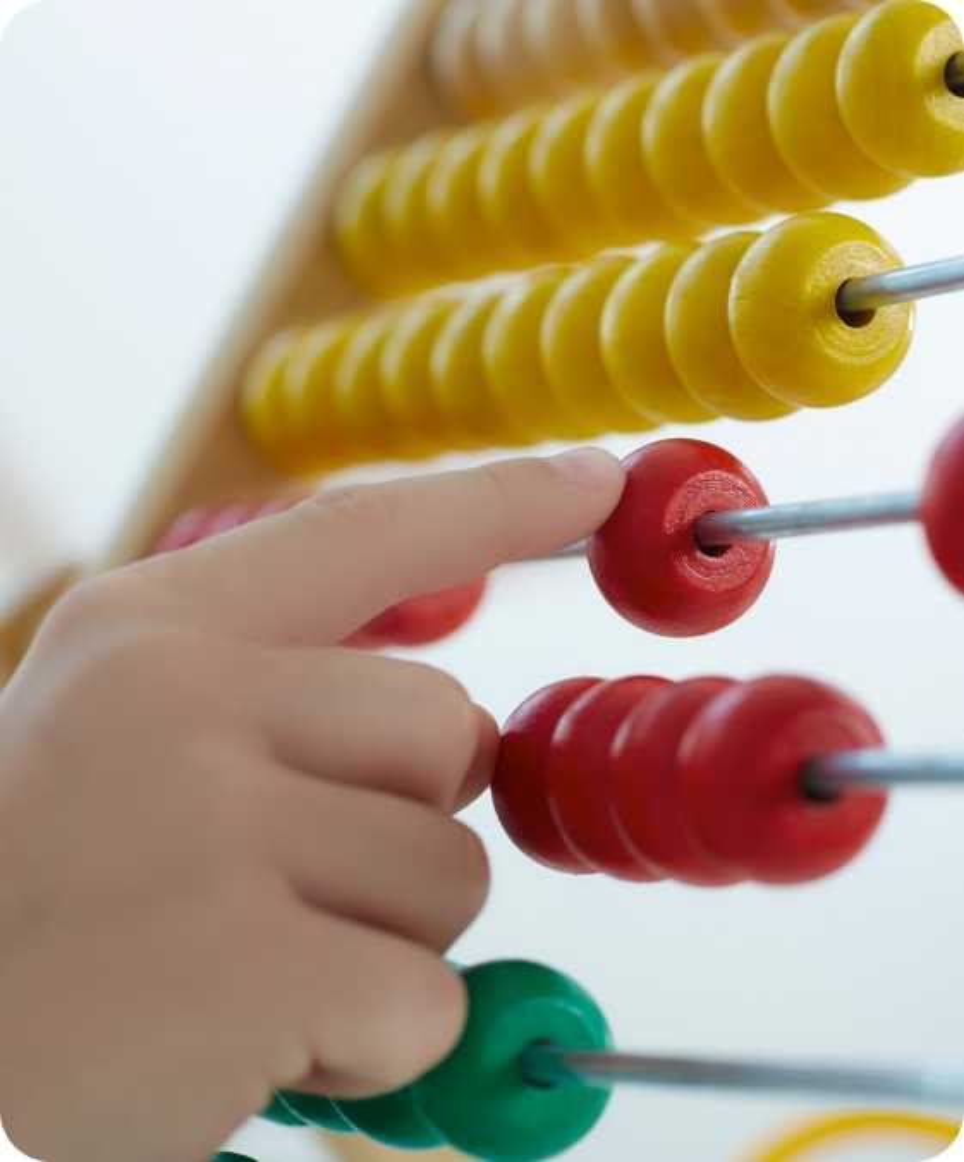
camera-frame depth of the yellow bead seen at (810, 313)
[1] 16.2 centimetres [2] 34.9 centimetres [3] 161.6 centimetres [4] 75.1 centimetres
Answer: [2]
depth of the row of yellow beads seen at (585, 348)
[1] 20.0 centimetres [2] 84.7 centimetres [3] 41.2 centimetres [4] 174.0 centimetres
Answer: [3]
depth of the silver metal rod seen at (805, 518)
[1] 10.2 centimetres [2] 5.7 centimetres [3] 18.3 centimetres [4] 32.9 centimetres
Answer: [4]
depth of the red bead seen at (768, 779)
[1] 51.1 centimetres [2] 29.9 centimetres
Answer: [2]
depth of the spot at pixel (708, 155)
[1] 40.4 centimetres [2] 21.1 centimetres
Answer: [1]
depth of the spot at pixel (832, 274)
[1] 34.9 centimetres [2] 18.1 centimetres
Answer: [1]
